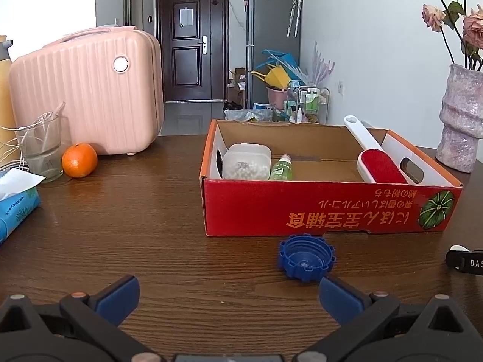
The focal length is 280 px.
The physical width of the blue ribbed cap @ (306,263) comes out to 5.3 centimetres.
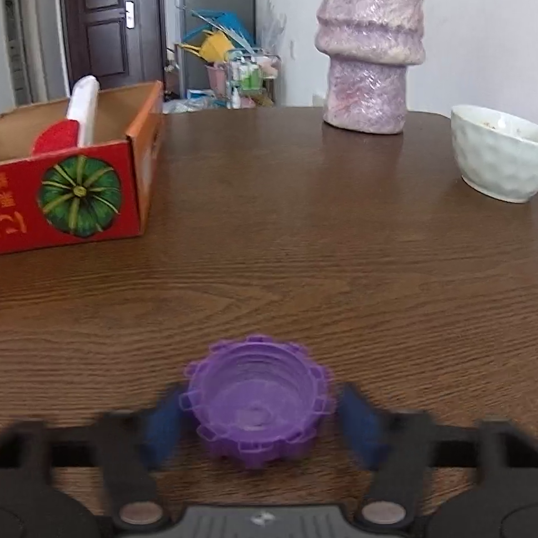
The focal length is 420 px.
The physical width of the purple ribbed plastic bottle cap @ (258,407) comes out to 4.7 centimetres.
